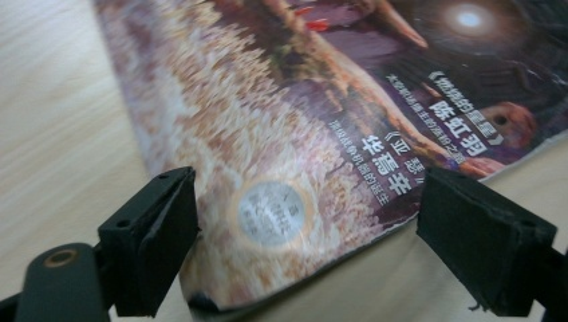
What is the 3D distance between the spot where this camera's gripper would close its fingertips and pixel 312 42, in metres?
0.058

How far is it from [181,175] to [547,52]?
0.142 metres

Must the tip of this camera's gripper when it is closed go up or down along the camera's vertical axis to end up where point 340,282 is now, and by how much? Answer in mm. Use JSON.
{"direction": "down", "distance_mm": 35}

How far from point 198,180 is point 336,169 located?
4.6cm

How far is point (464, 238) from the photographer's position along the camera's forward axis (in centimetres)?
7.1

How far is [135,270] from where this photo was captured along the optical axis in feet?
0.201

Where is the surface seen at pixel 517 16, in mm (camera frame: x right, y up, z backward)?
(98, 61, -122)

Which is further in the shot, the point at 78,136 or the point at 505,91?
the point at 78,136

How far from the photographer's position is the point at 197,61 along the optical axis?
12.3 centimetres

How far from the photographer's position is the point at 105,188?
0.118 metres

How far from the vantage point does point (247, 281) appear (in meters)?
0.087

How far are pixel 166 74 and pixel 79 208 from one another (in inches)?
2.54

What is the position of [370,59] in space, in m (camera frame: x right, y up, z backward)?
(0.034, 0.040, -0.114)

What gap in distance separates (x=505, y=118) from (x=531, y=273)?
60 millimetres

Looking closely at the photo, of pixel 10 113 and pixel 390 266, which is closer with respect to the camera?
pixel 390 266

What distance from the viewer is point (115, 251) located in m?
0.060

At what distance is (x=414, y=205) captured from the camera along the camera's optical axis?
90mm

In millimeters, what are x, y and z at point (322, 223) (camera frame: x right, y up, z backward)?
(12, -19, -90)

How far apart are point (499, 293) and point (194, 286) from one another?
78mm

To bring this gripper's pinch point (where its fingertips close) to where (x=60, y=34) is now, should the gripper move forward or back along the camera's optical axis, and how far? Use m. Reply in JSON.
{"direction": "forward", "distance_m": 0.039}

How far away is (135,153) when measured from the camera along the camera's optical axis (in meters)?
0.123

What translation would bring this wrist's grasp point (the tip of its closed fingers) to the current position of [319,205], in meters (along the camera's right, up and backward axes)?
(0.002, -0.007, 0.022)

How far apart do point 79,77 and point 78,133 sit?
3.2cm

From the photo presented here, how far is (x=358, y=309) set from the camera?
0.097 metres

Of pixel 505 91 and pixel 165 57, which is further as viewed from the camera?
pixel 165 57
